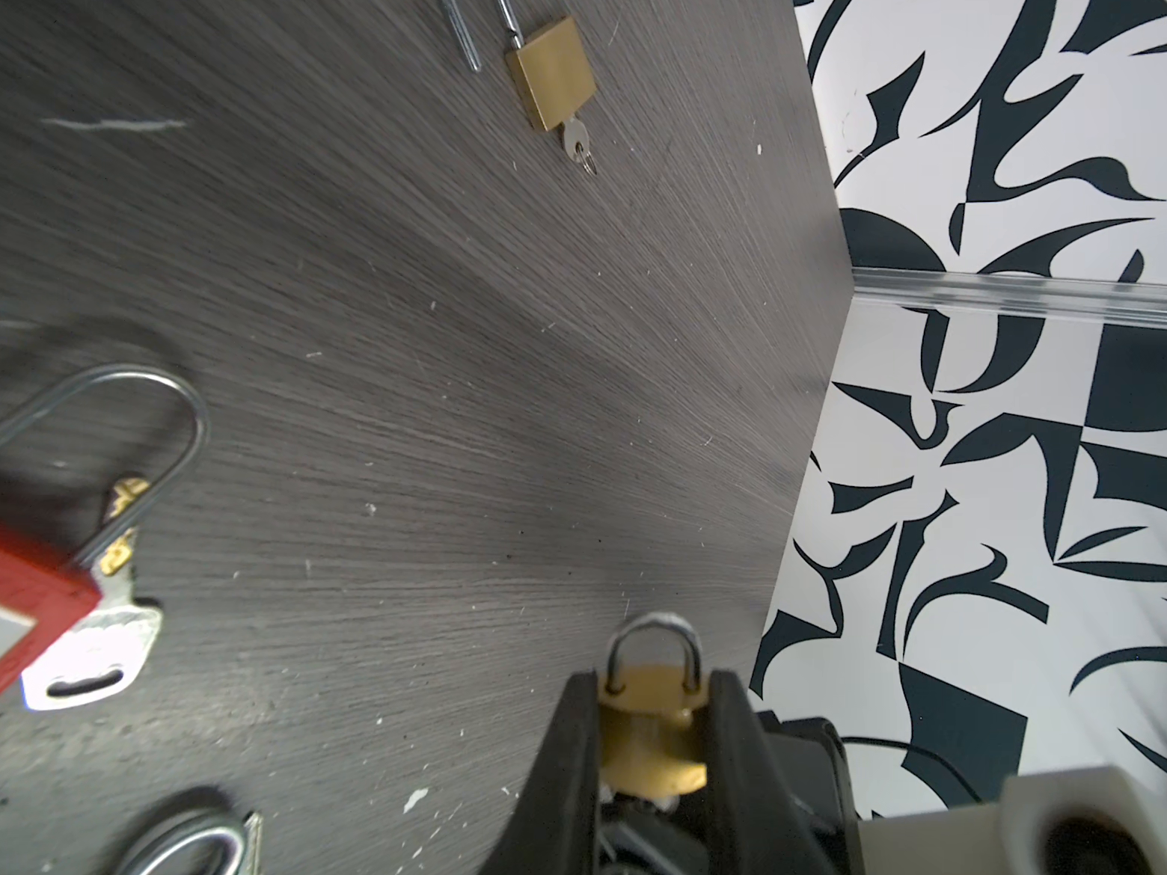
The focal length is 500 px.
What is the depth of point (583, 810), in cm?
6.2
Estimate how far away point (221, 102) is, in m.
0.12
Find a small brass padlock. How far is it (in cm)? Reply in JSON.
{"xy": [652, 698], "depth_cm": 8.3}
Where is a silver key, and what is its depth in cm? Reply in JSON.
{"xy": [88, 667], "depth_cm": 12.2}
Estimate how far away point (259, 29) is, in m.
0.13
